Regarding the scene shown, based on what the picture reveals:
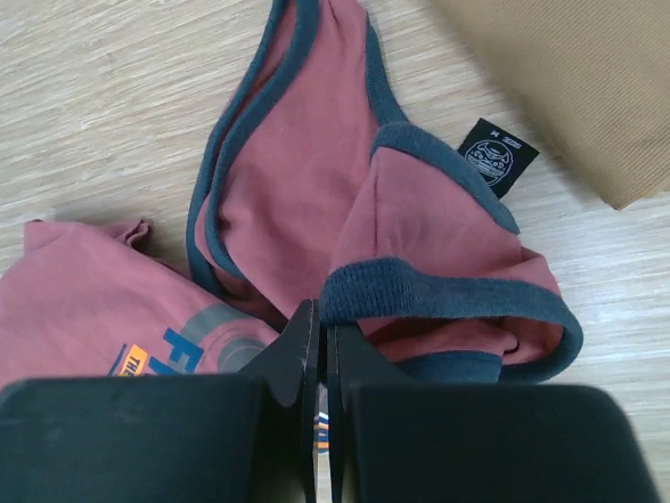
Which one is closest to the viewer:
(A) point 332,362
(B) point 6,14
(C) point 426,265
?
(A) point 332,362

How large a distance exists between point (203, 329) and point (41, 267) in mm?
113

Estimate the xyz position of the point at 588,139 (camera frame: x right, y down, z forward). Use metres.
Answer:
(0.113, -0.050, 0.198)

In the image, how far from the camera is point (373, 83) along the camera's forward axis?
0.827ft

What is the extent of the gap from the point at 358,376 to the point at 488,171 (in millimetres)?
191

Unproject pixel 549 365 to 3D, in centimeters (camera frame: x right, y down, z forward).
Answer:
(9.6, 5.1, 19.8)

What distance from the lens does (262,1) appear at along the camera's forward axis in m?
0.28

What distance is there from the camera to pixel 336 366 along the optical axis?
90 millimetres

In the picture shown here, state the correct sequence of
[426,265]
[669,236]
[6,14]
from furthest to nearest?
[6,14], [669,236], [426,265]

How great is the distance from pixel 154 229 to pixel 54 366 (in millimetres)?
107

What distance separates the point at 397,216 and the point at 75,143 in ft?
0.89

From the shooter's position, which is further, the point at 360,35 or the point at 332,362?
the point at 360,35

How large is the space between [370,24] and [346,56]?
0.078 feet

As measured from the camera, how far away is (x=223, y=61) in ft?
0.94

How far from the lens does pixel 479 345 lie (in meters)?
0.18

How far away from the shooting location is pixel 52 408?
0.03m

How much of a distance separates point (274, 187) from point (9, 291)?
17.3cm

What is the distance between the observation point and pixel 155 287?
25.7 centimetres

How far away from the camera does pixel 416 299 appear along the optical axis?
13.4 cm

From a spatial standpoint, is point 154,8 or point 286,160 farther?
point 154,8

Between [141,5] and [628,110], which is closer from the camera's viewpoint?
[628,110]

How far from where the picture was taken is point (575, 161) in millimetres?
207

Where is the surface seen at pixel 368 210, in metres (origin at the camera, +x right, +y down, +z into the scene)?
(0.013, -0.015, 0.169)
